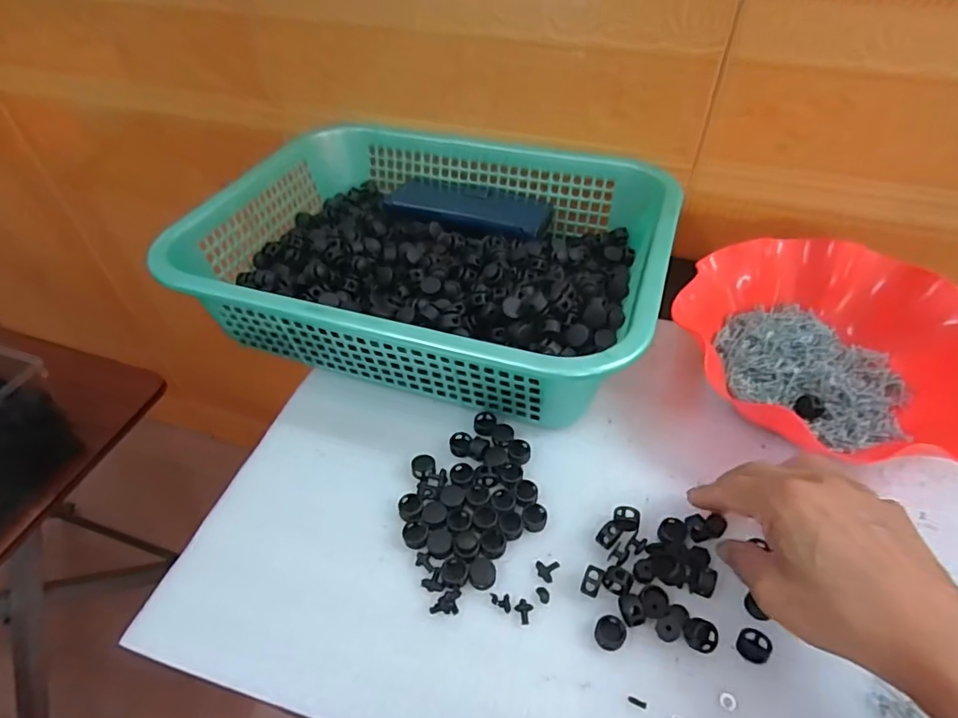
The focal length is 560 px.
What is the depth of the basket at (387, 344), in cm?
49.3
